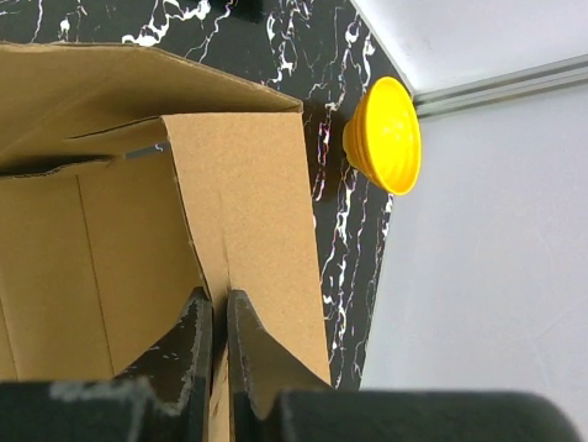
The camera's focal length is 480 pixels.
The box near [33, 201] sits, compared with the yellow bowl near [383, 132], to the left in the photo.
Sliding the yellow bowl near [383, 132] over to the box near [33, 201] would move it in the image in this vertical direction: down.
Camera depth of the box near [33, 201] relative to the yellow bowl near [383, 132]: closer.
